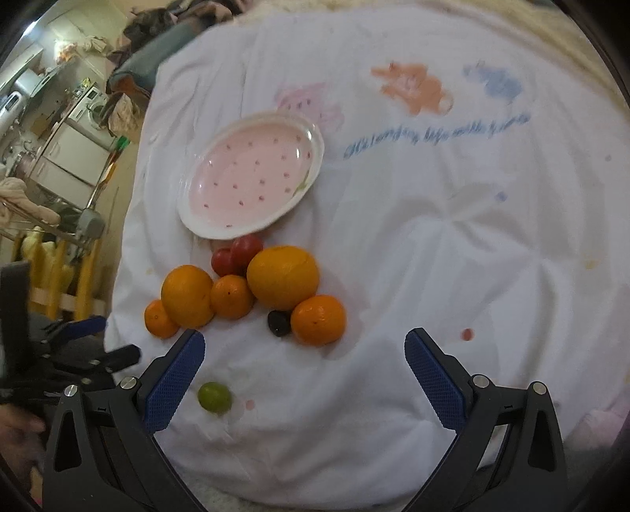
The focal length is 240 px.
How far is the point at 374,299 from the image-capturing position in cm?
19.0

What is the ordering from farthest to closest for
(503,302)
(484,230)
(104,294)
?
(104,294) > (484,230) > (503,302)

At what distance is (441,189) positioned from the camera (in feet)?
0.681

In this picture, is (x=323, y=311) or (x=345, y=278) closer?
(x=323, y=311)

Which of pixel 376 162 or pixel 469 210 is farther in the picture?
pixel 376 162

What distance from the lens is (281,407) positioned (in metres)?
0.178

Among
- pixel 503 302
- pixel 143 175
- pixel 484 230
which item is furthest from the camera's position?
pixel 143 175

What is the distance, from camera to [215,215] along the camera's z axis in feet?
0.923

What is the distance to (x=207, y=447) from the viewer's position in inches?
7.14

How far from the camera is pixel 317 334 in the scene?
175mm

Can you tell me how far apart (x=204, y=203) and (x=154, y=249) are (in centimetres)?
9.3

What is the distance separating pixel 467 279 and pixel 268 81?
43.1cm

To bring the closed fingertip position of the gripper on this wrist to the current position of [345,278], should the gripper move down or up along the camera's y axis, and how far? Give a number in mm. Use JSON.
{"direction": "up", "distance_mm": 22}

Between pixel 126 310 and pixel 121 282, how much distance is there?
4.6 centimetres

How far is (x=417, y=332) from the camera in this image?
3.95 inches

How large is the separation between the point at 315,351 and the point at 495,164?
0.867 ft

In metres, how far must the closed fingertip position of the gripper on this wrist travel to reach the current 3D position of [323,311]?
0.047

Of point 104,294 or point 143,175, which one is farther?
point 104,294

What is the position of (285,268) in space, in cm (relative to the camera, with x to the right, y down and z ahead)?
(-1.6, 0.5, 19.0)

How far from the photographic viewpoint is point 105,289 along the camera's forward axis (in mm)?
1143

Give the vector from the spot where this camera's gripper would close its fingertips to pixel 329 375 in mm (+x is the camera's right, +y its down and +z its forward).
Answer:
(18, 53, 47)

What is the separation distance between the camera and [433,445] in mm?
133

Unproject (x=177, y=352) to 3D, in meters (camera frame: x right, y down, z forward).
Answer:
(-0.053, 0.038, 0.086)

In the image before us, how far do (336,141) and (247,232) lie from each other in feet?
0.495

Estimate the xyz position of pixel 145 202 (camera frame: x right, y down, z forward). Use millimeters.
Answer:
(-242, -90, 302)

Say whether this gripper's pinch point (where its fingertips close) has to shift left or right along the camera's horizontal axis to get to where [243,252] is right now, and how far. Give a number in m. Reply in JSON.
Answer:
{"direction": "left", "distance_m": 0.058}

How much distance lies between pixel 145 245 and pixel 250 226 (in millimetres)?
175
